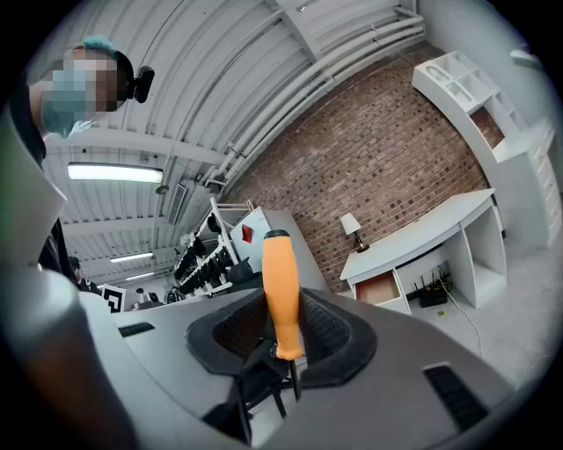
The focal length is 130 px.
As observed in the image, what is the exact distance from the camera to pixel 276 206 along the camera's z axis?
1.830m

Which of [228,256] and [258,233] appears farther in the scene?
[228,256]

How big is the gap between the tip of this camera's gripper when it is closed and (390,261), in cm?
87.9

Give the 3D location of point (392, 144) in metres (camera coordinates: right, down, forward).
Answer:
(1.128, -0.815, 1.004)

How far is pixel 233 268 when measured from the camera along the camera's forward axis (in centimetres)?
110.3

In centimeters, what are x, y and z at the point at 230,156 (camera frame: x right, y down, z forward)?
(-71.2, -93.3, 165.9)

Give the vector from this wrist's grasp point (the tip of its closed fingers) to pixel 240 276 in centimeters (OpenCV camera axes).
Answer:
(-33.9, 38.1, 92.7)

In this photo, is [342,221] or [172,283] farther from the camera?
[172,283]

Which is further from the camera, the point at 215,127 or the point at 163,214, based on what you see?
the point at 163,214

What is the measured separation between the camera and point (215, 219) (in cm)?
144.0

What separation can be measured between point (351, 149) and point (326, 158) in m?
0.293

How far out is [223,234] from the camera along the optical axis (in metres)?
1.411

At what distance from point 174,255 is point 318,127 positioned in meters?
6.263

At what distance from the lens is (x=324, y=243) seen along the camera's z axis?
59.15 inches

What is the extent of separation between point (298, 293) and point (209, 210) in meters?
3.017

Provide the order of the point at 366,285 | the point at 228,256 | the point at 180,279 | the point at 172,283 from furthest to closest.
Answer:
the point at 172,283
the point at 180,279
the point at 228,256
the point at 366,285

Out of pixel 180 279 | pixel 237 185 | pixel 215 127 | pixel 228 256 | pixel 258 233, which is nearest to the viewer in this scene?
pixel 258 233

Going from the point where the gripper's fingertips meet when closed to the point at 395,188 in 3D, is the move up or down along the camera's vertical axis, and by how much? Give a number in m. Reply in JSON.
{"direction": "up", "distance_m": 0.405}

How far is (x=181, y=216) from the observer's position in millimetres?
2485

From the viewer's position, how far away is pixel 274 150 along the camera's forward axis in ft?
5.852

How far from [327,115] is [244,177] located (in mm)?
1568

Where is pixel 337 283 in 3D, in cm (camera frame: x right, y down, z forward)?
(65.0, 70.4, 143.3)

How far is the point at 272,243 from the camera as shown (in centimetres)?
11.0

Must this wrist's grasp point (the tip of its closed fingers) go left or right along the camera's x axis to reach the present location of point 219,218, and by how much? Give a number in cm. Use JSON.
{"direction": "left", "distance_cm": 71.9}

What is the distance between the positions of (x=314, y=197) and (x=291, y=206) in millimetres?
324

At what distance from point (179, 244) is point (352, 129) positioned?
18.402ft

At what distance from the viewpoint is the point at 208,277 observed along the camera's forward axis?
1.707 meters
